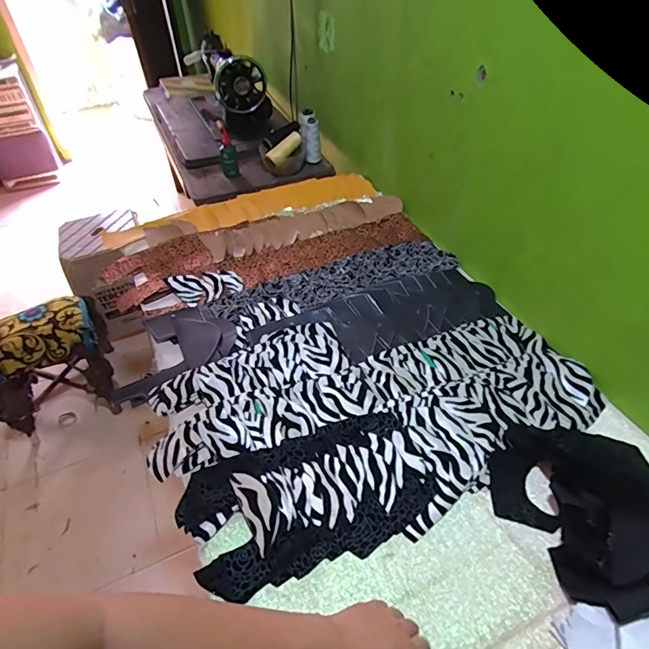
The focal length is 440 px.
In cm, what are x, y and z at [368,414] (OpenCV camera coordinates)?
(6.4, 13.1, 63.1)

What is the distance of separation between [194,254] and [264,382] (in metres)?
0.40

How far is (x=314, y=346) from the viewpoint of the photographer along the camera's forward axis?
71.8cm

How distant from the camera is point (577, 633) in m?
0.45

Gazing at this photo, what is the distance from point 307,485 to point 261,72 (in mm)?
1174

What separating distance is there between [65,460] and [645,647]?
1596mm

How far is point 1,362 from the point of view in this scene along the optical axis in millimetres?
1309

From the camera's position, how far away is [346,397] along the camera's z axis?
653 mm

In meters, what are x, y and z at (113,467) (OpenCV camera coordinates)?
(-0.704, 0.477, 1.453)

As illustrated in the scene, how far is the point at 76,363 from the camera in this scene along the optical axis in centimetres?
155.4

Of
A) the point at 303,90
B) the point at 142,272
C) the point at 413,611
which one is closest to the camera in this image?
the point at 413,611

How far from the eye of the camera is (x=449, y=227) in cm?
90.7

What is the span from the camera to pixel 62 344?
1.34m

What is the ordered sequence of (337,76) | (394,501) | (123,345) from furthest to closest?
1. (123,345)
2. (337,76)
3. (394,501)

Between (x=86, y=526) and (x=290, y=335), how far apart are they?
104.1cm

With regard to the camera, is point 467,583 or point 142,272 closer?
point 467,583

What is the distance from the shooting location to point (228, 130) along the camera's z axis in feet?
4.33

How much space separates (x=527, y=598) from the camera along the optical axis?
1.583 ft

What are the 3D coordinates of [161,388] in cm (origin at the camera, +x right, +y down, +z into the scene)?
(-25.5, 10.0, 68.3)

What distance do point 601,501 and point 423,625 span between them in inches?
9.77

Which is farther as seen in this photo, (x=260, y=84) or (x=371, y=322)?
(x=260, y=84)

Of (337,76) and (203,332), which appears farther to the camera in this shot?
(337,76)

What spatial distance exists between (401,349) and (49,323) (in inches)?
46.63
